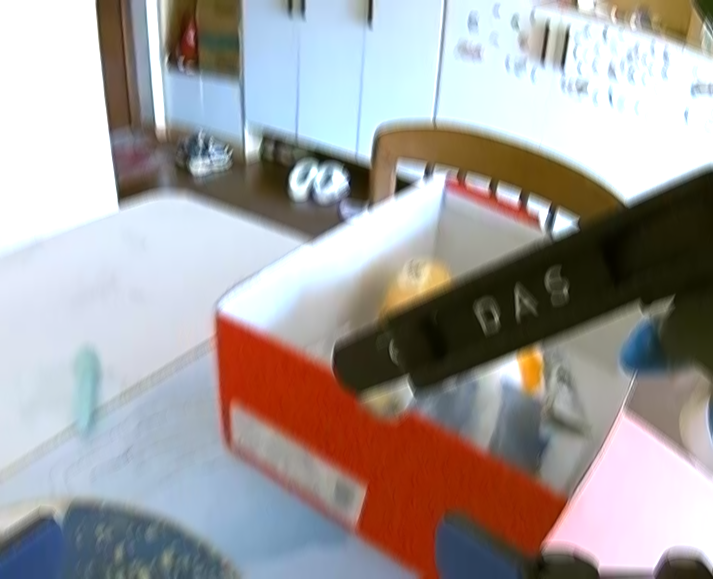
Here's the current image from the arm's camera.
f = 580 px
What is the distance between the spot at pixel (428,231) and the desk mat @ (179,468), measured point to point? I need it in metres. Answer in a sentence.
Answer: The straight-line distance between the spot at pixel (428,231) and the desk mat @ (179,468) is 0.287 metres.
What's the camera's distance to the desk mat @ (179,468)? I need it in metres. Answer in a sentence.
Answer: The desk mat @ (179,468) lies at roughly 0.341 metres from the camera.
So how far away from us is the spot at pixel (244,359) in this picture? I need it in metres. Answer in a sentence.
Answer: The picture puts the spot at pixel (244,359) at a depth of 0.306 metres.
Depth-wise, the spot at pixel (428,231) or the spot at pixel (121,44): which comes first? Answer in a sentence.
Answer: Out of the spot at pixel (428,231) and the spot at pixel (121,44), closest to the camera is the spot at pixel (428,231).
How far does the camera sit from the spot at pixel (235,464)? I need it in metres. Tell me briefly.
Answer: The spot at pixel (235,464) sits 0.350 metres from the camera.
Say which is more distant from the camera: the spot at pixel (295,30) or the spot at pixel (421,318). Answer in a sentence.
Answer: Comparing the spot at pixel (421,318) and the spot at pixel (295,30), the more distant object is the spot at pixel (295,30).
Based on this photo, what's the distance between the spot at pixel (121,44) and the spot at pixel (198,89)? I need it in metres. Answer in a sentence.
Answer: The distance separating the spot at pixel (121,44) and the spot at pixel (198,89) is roughly 0.553 metres.
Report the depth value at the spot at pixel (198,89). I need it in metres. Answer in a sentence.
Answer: The distance between the lens and the spot at pixel (198,89) is 2.707 metres.
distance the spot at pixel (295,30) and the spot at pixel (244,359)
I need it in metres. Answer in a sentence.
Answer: The distance of the spot at pixel (295,30) from the spot at pixel (244,359) is about 2.217 metres.
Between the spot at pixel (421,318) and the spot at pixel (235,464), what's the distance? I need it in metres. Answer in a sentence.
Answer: The real-world distance between the spot at pixel (421,318) and the spot at pixel (235,464) is approximately 0.252 metres.
